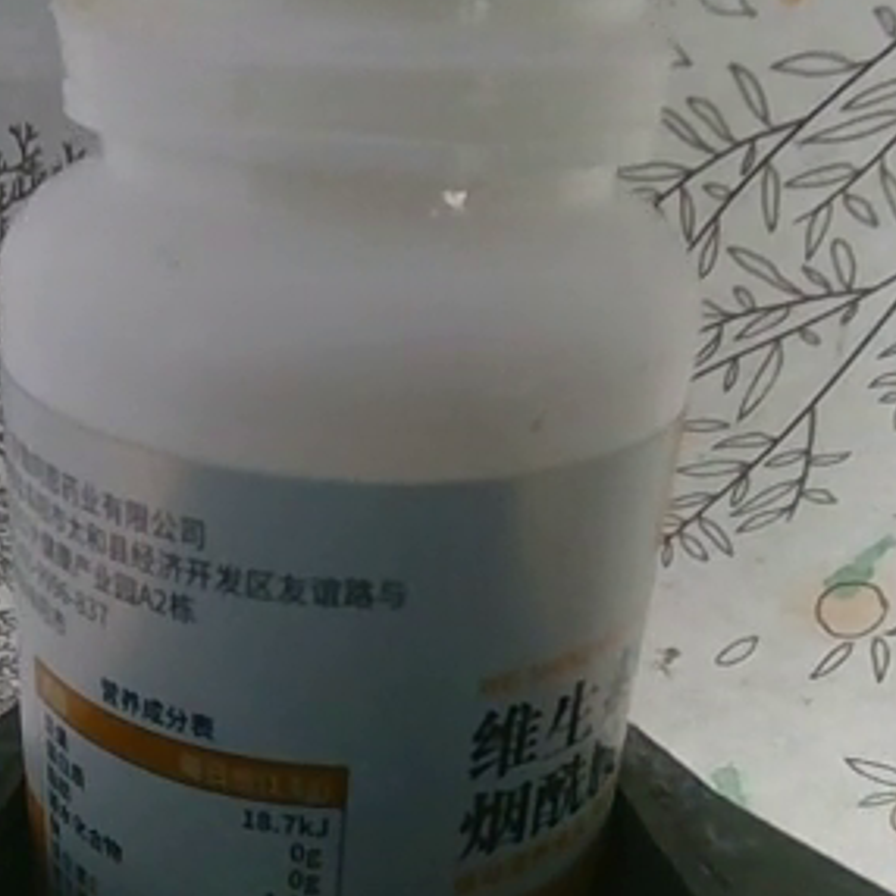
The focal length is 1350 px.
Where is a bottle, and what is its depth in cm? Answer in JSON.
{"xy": [352, 292], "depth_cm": 7.9}
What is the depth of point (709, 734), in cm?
17.7
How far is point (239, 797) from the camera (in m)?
0.091
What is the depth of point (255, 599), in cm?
8.5
